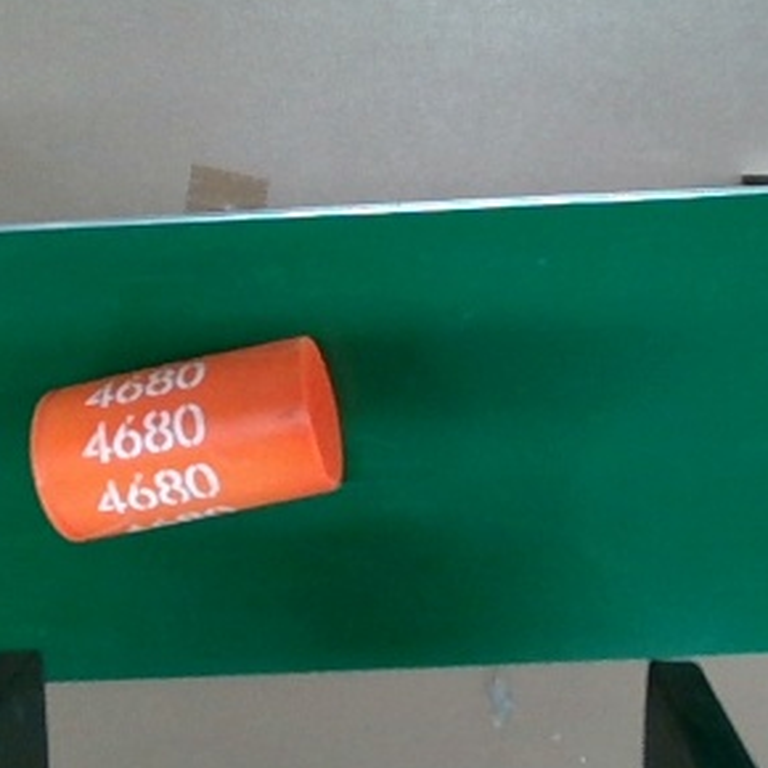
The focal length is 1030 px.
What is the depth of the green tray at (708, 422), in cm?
33.1
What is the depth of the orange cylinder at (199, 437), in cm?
27.5
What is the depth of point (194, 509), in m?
0.277
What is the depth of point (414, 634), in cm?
32.9
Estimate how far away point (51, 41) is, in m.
0.371
